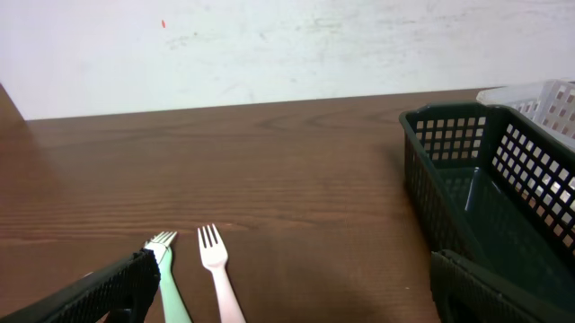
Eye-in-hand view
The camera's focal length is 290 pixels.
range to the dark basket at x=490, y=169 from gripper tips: 0.370 m.
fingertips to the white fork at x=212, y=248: 0.235 m.
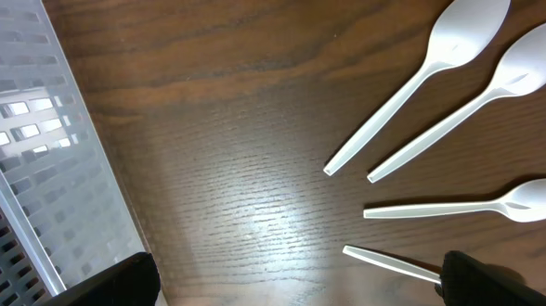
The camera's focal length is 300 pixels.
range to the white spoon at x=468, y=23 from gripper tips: 0.195 m.
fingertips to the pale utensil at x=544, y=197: 0.237 m.
